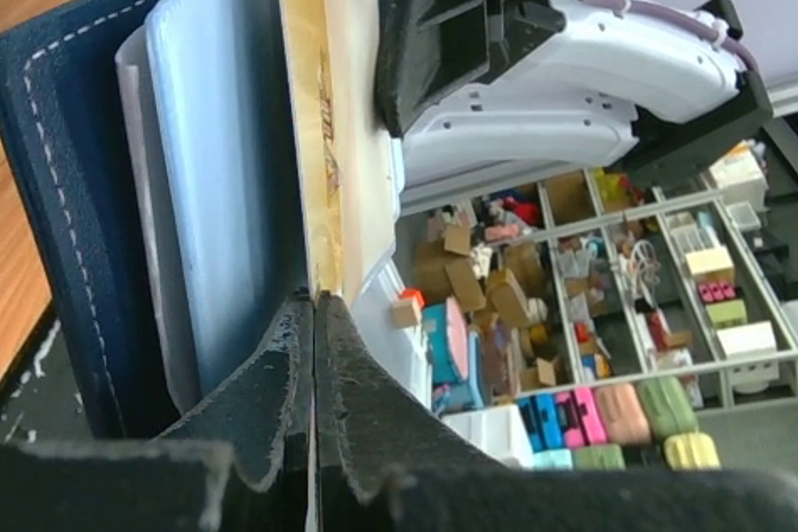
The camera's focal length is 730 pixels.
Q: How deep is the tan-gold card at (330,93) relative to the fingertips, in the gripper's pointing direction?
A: 42 mm.
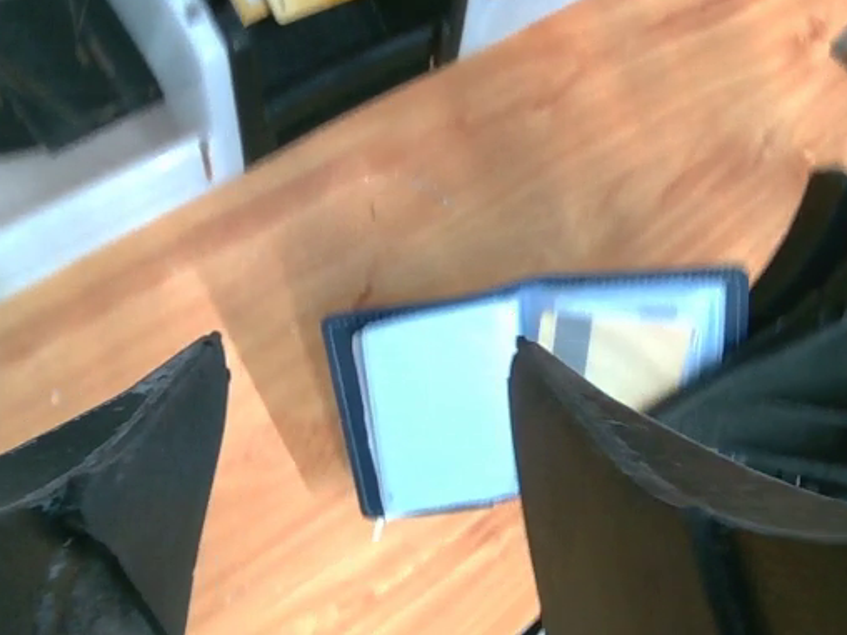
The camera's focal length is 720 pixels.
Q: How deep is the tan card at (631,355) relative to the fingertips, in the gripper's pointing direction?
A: 64 mm.
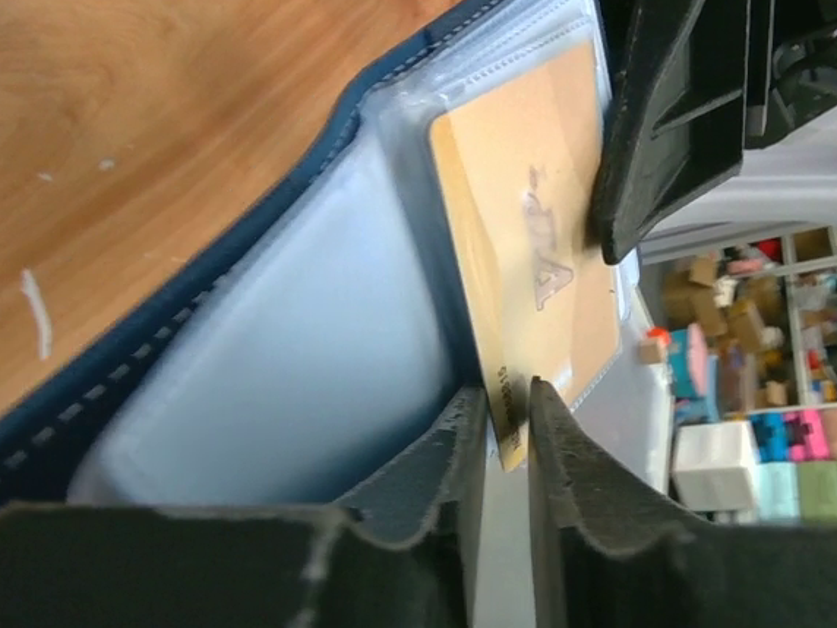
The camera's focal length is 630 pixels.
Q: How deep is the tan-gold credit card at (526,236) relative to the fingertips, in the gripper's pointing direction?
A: 15 mm.
